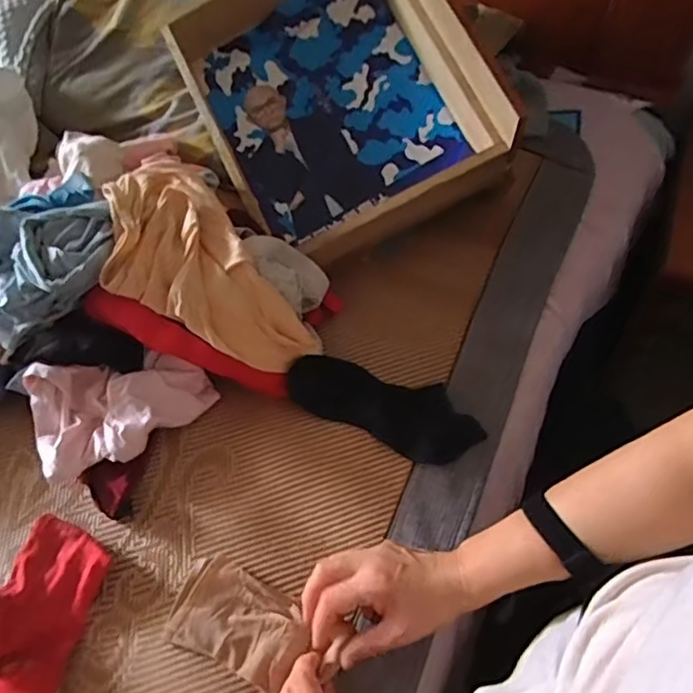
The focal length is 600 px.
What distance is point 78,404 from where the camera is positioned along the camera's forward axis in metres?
0.604

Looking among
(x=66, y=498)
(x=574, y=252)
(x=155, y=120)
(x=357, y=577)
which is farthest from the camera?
(x=155, y=120)

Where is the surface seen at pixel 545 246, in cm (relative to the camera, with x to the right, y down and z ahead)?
(23.3, -11.5, 72.6)

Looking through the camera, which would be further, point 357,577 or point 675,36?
point 675,36

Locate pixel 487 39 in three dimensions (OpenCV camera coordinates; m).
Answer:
(0.196, -0.427, 0.879)

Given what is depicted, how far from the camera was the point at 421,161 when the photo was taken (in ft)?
2.483

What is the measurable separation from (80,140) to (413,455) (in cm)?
51.4

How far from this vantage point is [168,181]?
0.642 metres

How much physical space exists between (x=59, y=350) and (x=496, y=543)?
1.454 feet

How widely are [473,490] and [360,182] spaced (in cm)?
40.6

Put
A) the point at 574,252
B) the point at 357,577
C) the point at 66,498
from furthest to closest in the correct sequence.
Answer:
the point at 574,252, the point at 66,498, the point at 357,577

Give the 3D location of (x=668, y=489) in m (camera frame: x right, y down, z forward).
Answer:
(0.212, 0.095, 0.399)

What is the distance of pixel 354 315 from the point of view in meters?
0.687

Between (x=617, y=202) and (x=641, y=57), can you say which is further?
(x=641, y=57)

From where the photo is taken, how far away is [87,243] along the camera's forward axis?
0.577 m

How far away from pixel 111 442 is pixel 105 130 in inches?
20.07

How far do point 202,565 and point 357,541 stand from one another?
0.144 m

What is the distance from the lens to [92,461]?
0.573 meters

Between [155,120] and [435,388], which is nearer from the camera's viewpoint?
[435,388]

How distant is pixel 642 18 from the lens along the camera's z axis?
971mm

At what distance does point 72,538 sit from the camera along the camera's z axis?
1.748ft

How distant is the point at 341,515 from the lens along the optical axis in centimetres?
56.8

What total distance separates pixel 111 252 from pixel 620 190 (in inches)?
25.28
